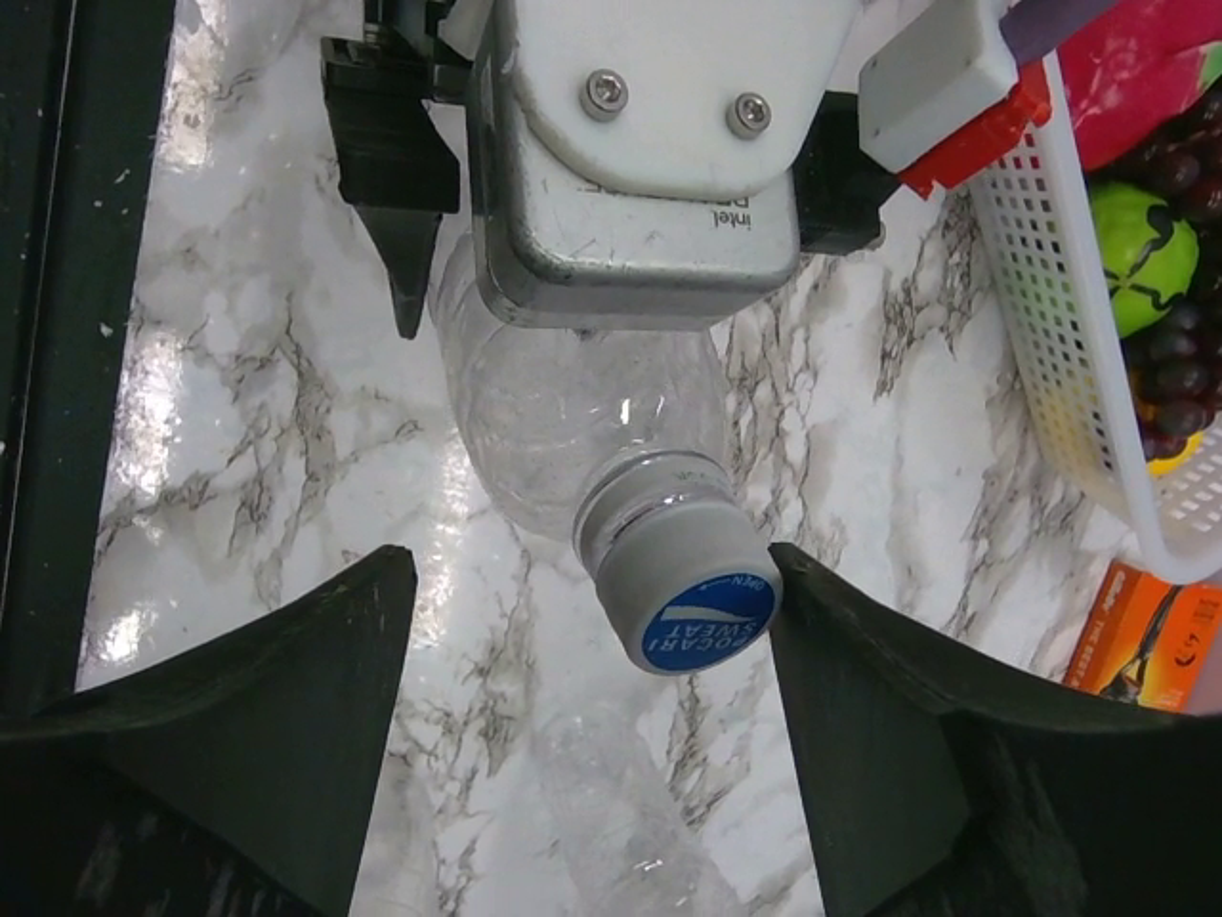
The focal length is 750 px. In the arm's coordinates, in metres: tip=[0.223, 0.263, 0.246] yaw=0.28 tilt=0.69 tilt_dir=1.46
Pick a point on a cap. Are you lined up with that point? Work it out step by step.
Cap: at (690, 577)
Where the gripper would land, going straight down: (585, 561)
Gap right in the picture ≈ 0.008 m
Gap up in the picture ≈ 0.009 m (measured in the arm's xy plane; from this camera angle, the point appears below the landing spot)
Picture right, in the arm's axes = (cos(yaw), sin(yaw)) = (cos(0.28), sin(0.28)) = (0.961, 0.276)
Picture up, in the arm's axes = (-sin(yaw), cos(yaw)) = (-0.276, 0.961)
Move = gap right × picture right + gap up × picture up = 0.008 × (0.961, 0.276) + 0.009 × (-0.276, 0.961) = (0.005, 0.011) m
New position = tip + move = (0.223, 0.263) + (0.005, 0.011) = (0.228, 0.274) m
Length of the move = √(0.005² + 0.011²) = 0.012 m
Lined up (within 0.02 m)? 0.012 < 0.02, so yes
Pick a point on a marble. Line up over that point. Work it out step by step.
Marble: at (287, 440)
Where the gripper would land, going straight down: (585, 561)
Gap right in the picture ≈ -0.080 m
Gap up in the picture ≈ -0.018 m (measured in the arm's xy plane; from this camera angle, the point appears above the landing spot)
Picture right, in the arm's axes = (cos(yaw), sin(yaw)) = (cos(0.28), sin(0.28)) = (0.961, 0.276)
Picture up, in the arm's axes = (-sin(yaw), cos(yaw)) = (-0.276, 0.961)
Move = gap right × picture right + gap up × picture up = -0.080 × (0.961, 0.276) + (-0.018) × (-0.276, 0.961) = (-0.072, -0.039) m
New position = tip + move = (0.223, 0.263) + (-0.072, -0.039) = (0.151, 0.224) m
Length of the move = √((-0.072)² + (-0.039)²) = 0.082 m
Lined up before the move (within 0.02 m)? 0.082 ≥ 0.02, so no
